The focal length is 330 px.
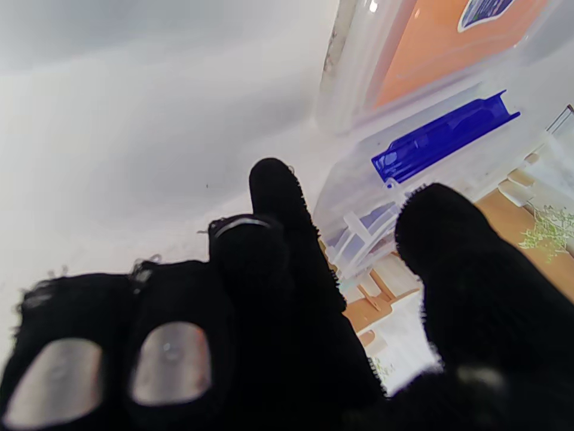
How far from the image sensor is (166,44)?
0.119 metres

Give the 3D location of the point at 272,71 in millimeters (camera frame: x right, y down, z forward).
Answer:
(-7, -69, 159)

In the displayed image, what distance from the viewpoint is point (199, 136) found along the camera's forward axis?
0.163 m

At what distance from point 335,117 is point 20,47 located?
0.170m

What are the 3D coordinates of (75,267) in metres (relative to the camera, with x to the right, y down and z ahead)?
(-0.123, 0.030, 0.183)

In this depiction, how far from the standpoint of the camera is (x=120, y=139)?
0.450ft

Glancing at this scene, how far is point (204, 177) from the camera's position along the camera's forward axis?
18.9 centimetres

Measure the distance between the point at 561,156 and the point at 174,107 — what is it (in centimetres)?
115.9

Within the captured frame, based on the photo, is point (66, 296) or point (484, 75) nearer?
point (66, 296)

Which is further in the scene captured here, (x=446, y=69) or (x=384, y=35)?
(x=446, y=69)

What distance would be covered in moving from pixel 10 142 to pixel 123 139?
3.9 centimetres

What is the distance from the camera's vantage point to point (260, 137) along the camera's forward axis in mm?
192

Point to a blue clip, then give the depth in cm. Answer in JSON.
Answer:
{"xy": [442, 137], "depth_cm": 27.7}

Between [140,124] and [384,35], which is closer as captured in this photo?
[140,124]

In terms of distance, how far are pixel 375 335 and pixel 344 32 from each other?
0.621 metres

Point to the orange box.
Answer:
[437, 54]

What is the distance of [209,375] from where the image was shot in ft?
0.172

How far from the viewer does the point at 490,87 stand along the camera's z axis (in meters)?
0.349

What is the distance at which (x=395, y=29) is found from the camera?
187 mm
